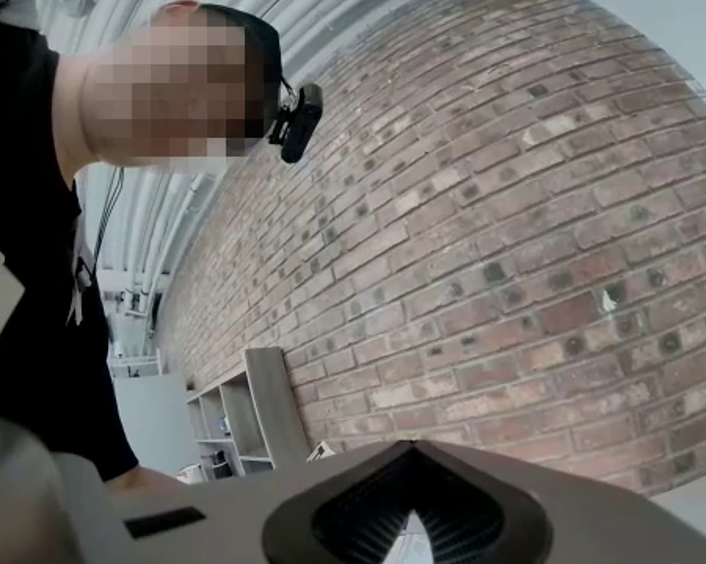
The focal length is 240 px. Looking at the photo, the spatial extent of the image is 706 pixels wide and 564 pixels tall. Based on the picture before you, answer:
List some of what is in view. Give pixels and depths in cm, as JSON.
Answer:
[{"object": "shared brick wall", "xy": [562, 210], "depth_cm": 32.2}]

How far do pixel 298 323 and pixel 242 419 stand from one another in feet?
1.465

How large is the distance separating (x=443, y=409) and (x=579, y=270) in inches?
14.81

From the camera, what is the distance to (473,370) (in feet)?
1.269

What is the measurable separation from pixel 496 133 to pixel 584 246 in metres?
0.304

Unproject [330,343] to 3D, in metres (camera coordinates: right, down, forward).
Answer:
(-0.066, 0.167, 0.644)

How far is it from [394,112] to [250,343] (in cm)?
95.8

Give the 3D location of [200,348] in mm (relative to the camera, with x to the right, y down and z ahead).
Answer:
(-1009, 387, 1445)

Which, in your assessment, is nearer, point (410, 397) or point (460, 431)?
point (460, 431)

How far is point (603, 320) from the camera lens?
0.250 metres

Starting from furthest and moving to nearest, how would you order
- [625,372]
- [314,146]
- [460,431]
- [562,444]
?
[314,146], [460,431], [562,444], [625,372]

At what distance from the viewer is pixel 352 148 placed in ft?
2.313

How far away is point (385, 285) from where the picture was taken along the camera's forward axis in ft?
1.803

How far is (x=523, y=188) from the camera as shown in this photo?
1.232ft

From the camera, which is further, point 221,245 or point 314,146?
point 221,245

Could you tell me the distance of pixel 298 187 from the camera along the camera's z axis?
2.799 ft

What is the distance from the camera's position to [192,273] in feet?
5.523

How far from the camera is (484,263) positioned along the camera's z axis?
1.344ft
